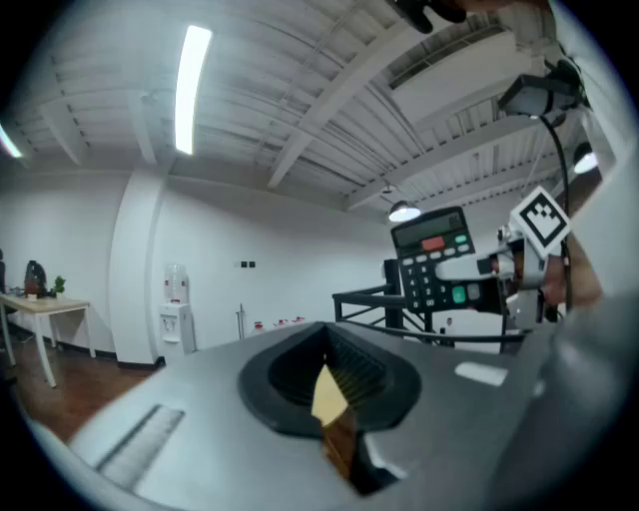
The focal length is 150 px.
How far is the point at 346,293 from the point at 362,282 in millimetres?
1992

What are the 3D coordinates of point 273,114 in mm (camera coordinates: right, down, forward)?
(-479, -1473, 1247)

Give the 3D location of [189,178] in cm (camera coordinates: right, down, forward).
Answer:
(-167.9, -95.2, 149.0)

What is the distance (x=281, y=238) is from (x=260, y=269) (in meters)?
0.56

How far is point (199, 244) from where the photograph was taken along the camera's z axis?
1563 mm

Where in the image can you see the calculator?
(435, 261)

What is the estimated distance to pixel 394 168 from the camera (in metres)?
2.17

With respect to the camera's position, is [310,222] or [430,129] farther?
[310,222]

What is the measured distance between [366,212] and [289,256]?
2248mm

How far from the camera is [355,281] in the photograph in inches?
112.32

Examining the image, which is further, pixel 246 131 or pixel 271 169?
pixel 271 169

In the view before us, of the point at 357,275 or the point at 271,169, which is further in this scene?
the point at 357,275

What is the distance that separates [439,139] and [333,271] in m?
2.67

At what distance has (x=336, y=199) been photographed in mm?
2941

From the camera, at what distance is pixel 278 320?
1961 millimetres

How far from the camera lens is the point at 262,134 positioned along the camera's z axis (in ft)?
4.92

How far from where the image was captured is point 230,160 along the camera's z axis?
1.81 meters

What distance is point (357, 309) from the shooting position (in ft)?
8.73
